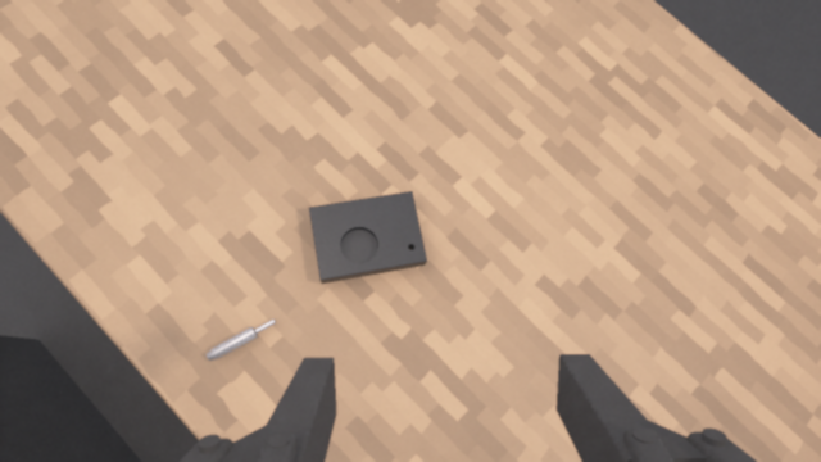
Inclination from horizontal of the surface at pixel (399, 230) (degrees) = 0
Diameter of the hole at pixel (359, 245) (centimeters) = 3
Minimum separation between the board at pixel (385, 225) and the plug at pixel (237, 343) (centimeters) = 5
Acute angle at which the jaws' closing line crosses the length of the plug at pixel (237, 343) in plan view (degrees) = 30
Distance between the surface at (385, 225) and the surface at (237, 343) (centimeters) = 15
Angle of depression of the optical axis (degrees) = 73
